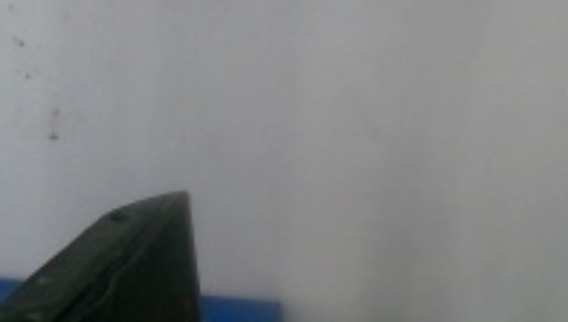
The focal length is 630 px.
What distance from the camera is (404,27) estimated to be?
0.203m

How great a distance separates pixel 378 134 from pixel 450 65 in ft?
0.108

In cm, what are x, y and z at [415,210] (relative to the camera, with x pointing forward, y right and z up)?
(21.0, 4.5, -1.7)

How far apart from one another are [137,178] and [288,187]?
0.169ft

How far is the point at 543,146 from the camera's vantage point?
7.86 inches

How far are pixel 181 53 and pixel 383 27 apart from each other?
0.067 m

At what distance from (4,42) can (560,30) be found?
183 mm

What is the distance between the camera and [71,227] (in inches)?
9.12

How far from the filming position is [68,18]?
221 mm

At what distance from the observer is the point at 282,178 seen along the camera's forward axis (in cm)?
21.6

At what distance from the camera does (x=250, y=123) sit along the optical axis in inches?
8.49

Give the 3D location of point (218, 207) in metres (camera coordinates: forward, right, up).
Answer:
(0.221, -0.021, -0.016)

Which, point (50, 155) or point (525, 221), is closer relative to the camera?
point (525, 221)

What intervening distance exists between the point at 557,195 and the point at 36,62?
0.180 m

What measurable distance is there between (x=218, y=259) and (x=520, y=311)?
0.350 ft

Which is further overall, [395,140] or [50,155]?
[50,155]

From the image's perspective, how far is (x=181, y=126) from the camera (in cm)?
22.0

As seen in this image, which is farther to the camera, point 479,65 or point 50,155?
point 50,155

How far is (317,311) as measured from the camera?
0.221 metres

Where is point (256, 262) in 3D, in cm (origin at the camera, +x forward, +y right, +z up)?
(22.2, -0.9, -3.5)

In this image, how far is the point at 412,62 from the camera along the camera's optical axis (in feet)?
0.668
